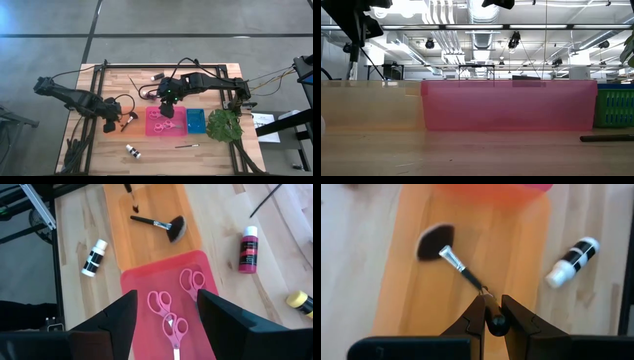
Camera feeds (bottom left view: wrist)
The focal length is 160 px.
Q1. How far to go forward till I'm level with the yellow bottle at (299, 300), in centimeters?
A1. about 15.7 centimeters

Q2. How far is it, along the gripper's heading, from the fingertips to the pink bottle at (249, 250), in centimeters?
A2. about 22.4 centimeters

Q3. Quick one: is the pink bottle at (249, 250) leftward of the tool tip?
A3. nope

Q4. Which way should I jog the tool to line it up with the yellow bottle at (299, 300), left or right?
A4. right

